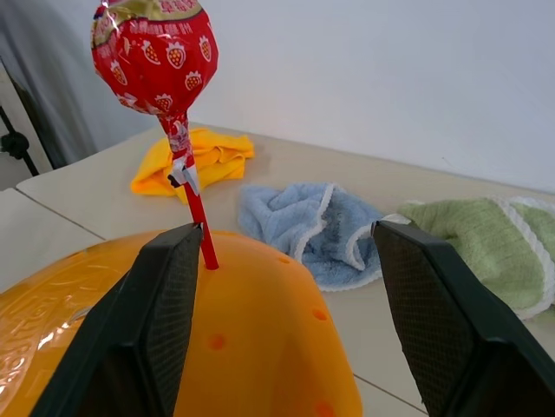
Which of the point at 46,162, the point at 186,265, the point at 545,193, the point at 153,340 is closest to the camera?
the point at 153,340

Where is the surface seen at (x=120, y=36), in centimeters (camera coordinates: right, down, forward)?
(-4.4, -5.0, 9.9)

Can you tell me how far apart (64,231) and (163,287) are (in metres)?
0.491

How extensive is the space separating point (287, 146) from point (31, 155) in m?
0.739

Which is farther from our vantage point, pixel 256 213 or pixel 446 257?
pixel 256 213

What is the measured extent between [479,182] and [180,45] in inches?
19.79

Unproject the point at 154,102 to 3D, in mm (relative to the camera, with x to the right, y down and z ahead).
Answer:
(-38, -34, 109)

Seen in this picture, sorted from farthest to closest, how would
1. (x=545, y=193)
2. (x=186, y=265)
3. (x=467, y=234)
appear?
(x=545, y=193) > (x=467, y=234) > (x=186, y=265)

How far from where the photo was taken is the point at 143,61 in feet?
0.333

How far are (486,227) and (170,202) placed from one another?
396 millimetres

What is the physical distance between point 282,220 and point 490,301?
0.981 feet

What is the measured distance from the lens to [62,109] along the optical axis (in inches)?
41.82

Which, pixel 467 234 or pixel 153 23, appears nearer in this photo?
pixel 153 23

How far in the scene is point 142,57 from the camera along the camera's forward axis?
0.101m

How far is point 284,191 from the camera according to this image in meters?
0.416

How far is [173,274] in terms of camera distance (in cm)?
7.2

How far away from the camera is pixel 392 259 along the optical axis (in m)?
0.090

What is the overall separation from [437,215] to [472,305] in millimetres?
294

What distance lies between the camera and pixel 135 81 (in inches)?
4.12

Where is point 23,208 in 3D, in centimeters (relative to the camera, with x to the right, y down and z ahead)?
(-39.2, 0.2, 53.2)

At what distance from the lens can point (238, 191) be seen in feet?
1.699

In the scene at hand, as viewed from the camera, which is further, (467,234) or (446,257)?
(467,234)

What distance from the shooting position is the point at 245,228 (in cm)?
41.1
